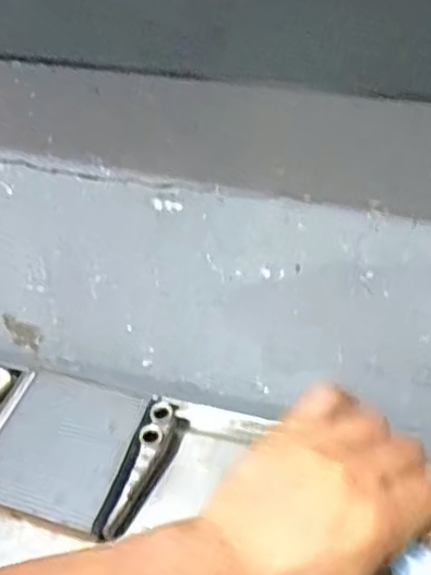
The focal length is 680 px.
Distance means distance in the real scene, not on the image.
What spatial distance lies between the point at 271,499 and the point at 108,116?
461 mm

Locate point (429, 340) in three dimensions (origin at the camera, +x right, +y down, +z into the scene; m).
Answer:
(0.241, 0.060, 0.779)

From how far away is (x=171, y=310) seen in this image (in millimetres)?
881

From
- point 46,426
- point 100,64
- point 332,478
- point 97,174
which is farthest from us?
point 46,426

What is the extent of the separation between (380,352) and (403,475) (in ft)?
1.570

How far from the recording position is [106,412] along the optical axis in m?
0.901

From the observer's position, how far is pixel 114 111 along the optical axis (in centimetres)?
66.7

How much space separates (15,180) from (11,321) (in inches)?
11.40

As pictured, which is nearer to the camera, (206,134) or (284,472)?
(284,472)

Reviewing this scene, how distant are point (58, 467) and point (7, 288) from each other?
25.8cm

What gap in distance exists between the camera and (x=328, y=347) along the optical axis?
83.0 centimetres

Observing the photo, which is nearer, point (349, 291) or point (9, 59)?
point (9, 59)

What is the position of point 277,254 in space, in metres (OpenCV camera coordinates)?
(0.068, -0.036, 0.749)

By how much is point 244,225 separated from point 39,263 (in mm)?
310

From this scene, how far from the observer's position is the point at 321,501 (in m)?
0.322

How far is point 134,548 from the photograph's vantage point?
12.49 inches

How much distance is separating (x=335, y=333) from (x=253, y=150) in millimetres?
263

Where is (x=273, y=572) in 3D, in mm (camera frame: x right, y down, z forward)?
(25, 125, 312)

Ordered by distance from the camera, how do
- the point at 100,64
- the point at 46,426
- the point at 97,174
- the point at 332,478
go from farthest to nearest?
the point at 46,426, the point at 97,174, the point at 100,64, the point at 332,478

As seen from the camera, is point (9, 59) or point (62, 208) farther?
point (62, 208)

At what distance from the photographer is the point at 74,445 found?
88.4 cm

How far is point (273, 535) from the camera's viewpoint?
1.039 ft

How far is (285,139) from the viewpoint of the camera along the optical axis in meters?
0.641
